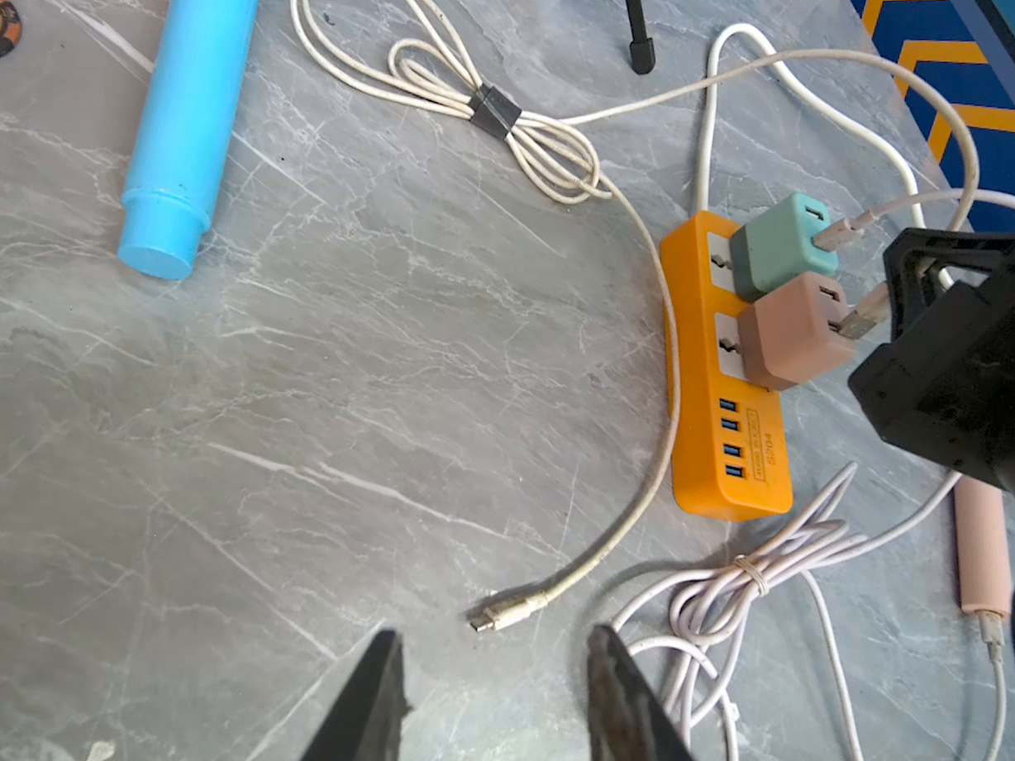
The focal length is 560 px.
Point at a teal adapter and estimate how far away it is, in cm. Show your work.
Pixel: (777, 253)
Opposite edges: (769, 209), (792, 280)
Span in pixels = sqrt((792 - 769)^2 + (280 - 209)^2) = 75 px
Actual span: about 3.9 cm
Depth = focal length * actual span / span in pixels = 560 * 3.9 / 75 = 29.1 cm
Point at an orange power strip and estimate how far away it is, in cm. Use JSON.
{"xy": [733, 466], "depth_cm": 27.0}
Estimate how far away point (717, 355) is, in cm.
29.0
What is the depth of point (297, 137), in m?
0.27
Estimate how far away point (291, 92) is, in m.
0.28
